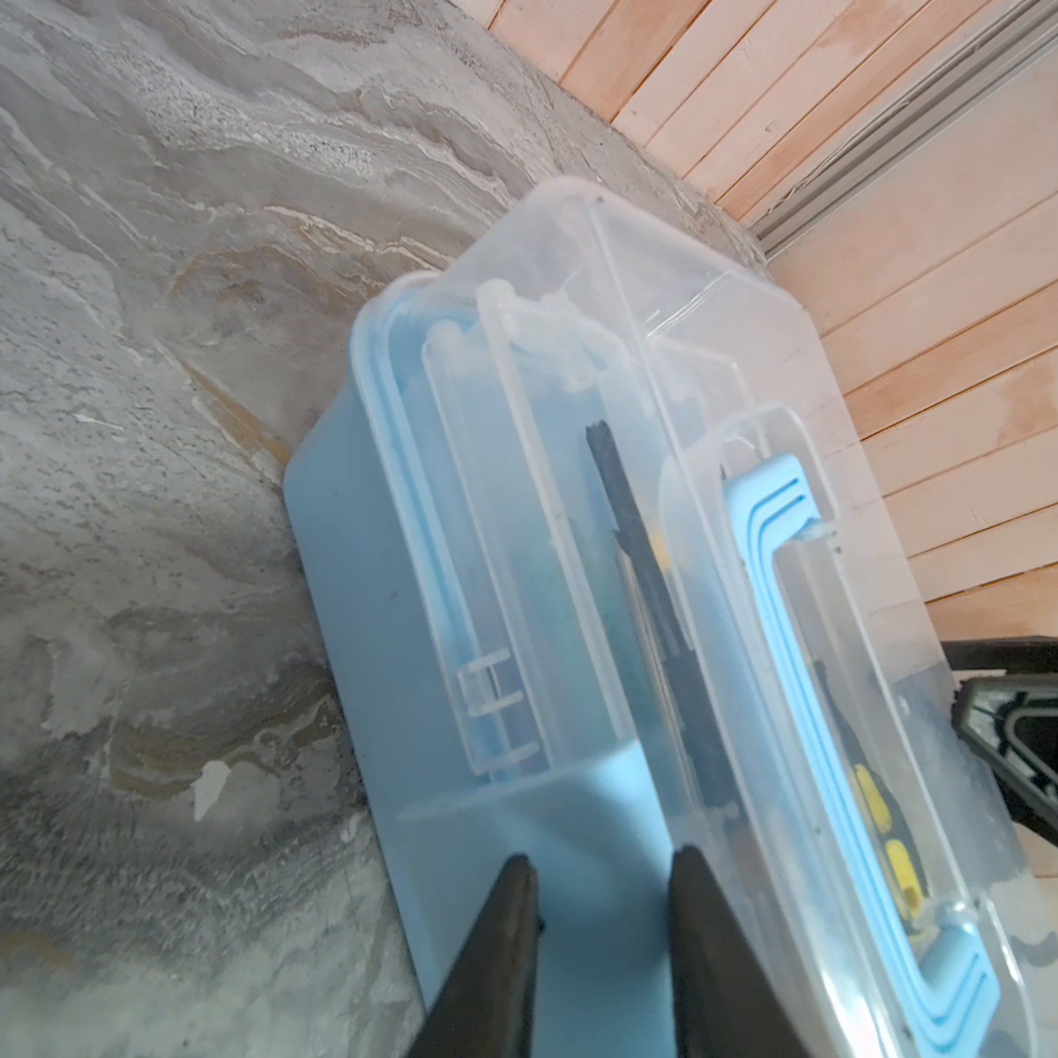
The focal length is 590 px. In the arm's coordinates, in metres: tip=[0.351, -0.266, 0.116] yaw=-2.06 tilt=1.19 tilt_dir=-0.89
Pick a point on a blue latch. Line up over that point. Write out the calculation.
Blue latch: at (578, 825)
Spot straight below the gripper: (597, 889)
Offset right in the picture ~ -0.005 m
Offset up in the picture ~ 0.009 m
Picture right, in the arm's axes = (cos(yaw), sin(yaw)) = (cos(-2.06), sin(-2.06)) = (-0.470, -0.883)
Picture up, in the arm's axes = (-sin(yaw), cos(yaw)) = (0.883, -0.470)
Move = offset right * picture right + offset up * picture up = -0.005 * (-0.470, -0.883) + 0.009 * (0.883, -0.470) = (0.010, 0.000) m
Target = tip + move = (0.351, -0.266) + (0.010, 0.000) = (0.361, -0.266) m
Length of the move = sqrt(0.010**2 + 0.000**2) = 0.010 m
Lined up already (within 0.02 m)? 0.010 < 0.02, so yes
